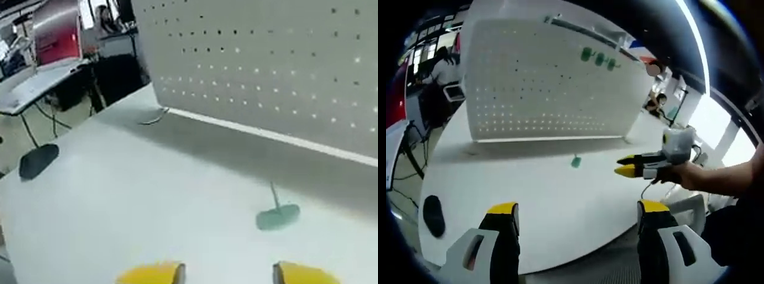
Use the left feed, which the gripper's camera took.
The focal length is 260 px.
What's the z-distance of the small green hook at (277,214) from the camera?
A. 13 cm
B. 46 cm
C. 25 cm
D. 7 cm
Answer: C
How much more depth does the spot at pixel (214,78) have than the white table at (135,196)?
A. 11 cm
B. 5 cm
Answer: B
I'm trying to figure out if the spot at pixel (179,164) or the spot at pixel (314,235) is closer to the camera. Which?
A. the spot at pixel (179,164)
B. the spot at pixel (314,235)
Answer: B
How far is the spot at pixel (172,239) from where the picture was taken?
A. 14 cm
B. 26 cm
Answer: B
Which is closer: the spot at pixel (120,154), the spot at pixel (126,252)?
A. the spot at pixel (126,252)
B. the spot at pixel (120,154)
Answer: A
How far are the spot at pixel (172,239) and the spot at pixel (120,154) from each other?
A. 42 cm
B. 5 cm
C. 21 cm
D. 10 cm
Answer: C
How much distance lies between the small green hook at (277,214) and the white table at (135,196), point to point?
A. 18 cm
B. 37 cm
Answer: A
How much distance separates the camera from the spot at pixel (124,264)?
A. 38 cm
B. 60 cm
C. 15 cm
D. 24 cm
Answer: D
